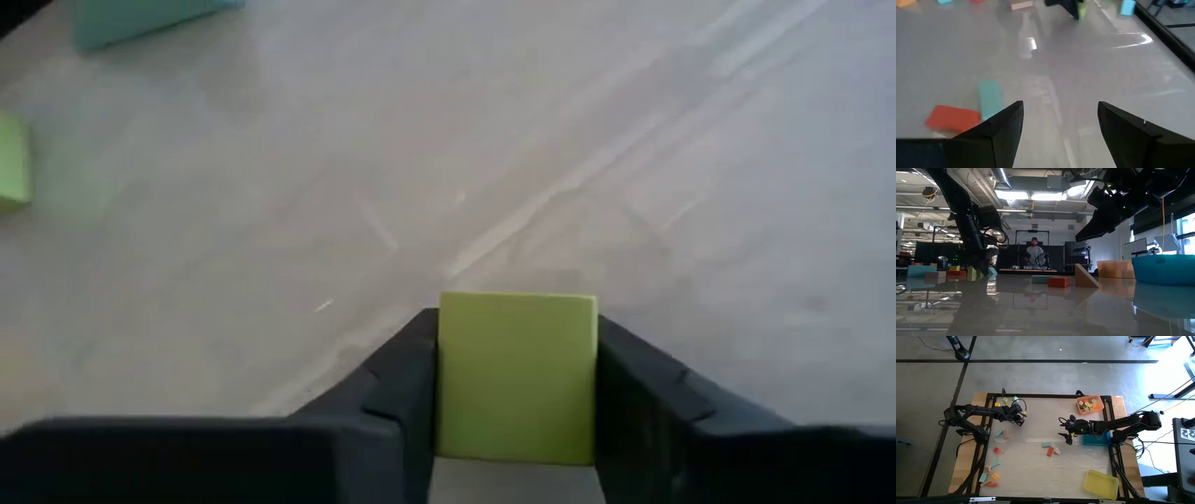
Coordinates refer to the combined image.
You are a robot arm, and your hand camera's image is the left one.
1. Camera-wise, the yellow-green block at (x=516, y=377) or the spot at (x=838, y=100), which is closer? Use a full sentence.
Between the yellow-green block at (x=516, y=377) and the spot at (x=838, y=100), the one that comes first in depth is the yellow-green block at (x=516, y=377).
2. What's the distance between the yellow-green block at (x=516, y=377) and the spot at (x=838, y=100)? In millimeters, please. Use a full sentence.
Going straight from the yellow-green block at (x=516, y=377) to the spot at (x=838, y=100) covers 108 mm.
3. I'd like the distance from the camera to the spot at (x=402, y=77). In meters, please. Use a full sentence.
In camera coordinates, the spot at (x=402, y=77) has a depth of 0.129 m.
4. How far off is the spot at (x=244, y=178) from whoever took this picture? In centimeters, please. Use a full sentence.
The camera sees the spot at (x=244, y=178) at a depth of 13.1 cm.
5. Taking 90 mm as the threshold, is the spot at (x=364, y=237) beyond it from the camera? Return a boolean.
True
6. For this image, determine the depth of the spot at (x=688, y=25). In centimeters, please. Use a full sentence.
The spot at (x=688, y=25) lies at roughly 12.0 cm from the camera.
